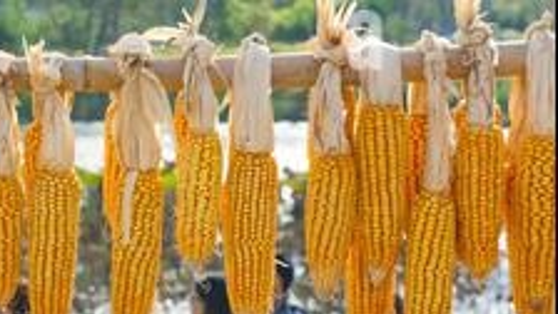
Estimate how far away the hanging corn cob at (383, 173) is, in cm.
461.6
